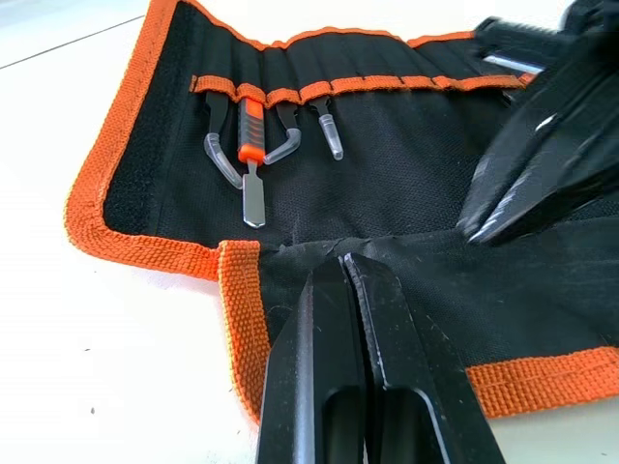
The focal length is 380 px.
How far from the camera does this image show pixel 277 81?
7.37 inches

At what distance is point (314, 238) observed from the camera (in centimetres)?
11.8

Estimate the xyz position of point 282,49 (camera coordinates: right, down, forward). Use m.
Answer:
(-0.015, -0.102, 0.214)

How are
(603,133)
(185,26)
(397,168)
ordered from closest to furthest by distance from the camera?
(603,133) → (397,168) → (185,26)

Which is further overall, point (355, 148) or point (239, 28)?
point (239, 28)

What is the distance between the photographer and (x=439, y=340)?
64 millimetres

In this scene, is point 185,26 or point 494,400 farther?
point 185,26

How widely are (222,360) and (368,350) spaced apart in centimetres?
5.5

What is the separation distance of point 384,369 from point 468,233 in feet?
0.15

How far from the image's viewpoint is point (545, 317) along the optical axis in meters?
0.10

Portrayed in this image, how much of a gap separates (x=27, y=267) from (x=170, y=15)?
12.9cm

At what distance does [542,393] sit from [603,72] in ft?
0.26

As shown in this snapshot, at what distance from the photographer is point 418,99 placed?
0.572 ft

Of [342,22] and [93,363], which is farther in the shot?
[342,22]

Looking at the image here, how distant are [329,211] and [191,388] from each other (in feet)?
0.22

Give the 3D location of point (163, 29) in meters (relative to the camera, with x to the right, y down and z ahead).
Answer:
(-0.066, -0.092, 0.172)

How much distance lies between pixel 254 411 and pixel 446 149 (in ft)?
0.39

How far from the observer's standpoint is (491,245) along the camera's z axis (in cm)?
8.6

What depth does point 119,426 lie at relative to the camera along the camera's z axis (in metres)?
0.09

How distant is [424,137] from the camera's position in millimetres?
155

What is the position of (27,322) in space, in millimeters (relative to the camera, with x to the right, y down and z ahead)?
(-81, 26, 108)

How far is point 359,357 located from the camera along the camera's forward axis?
0.06m

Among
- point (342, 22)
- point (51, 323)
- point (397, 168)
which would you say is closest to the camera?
point (51, 323)
